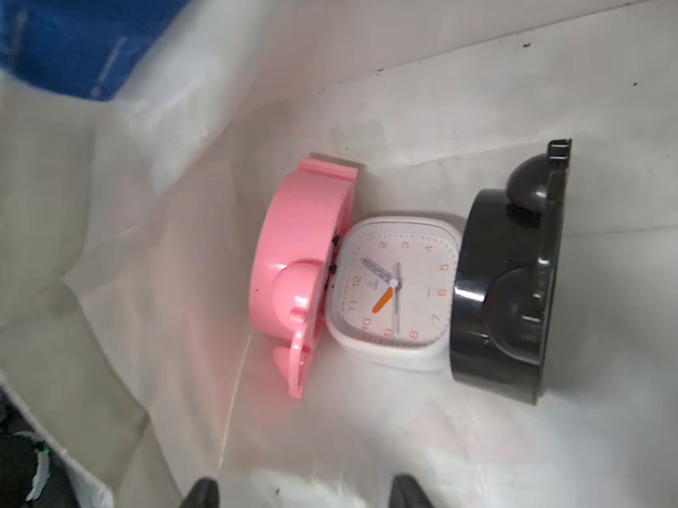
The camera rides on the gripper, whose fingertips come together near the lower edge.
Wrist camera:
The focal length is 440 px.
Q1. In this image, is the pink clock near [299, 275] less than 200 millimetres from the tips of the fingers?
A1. yes

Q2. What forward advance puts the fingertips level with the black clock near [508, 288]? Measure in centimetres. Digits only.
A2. 10.4

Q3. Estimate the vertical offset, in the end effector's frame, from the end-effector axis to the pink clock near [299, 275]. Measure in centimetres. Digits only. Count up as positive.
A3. -3.2

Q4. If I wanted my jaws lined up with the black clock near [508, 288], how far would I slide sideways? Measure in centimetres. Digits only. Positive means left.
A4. -9.4

